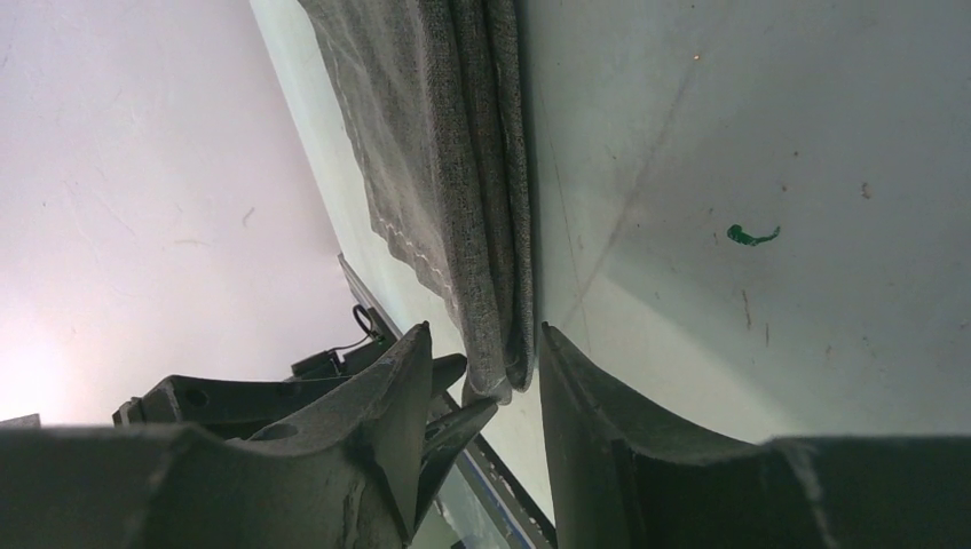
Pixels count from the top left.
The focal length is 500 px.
How far off are the gripper fingertips from the cloth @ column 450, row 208? Give it in millimeters. No need to be exact. -> approximately 50mm
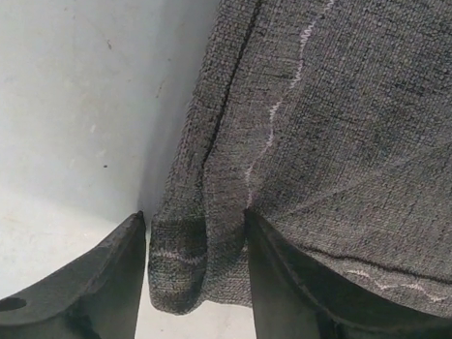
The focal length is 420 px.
How far off are the gripper fingertips from the cloth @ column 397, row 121? Give it in millimeters. No need to be exact. -> approximately 75mm
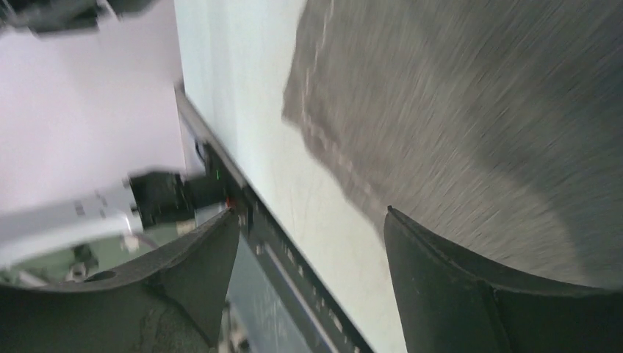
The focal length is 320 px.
How far off are the gripper fingertips from the cloth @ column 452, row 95? Give it in millimeters. No need to be exact. -> approximately 93mm
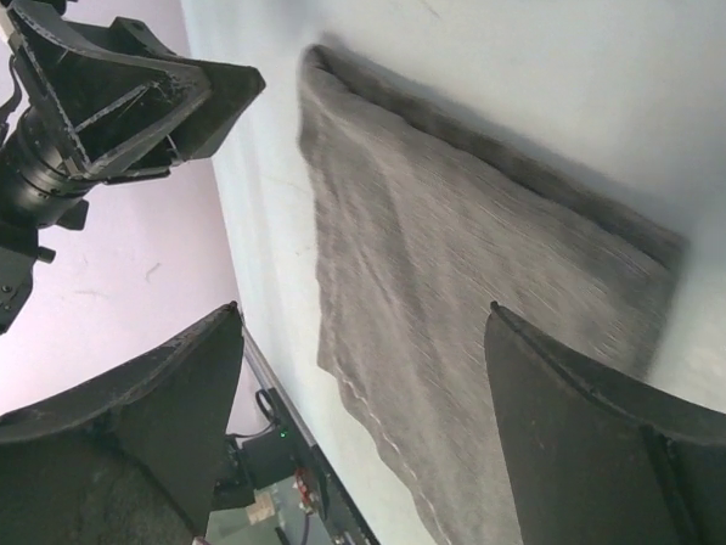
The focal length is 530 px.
How far off are the gripper fingertips from the cloth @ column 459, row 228? Give it in millimeters. No need to be exact. -> approximately 89mm
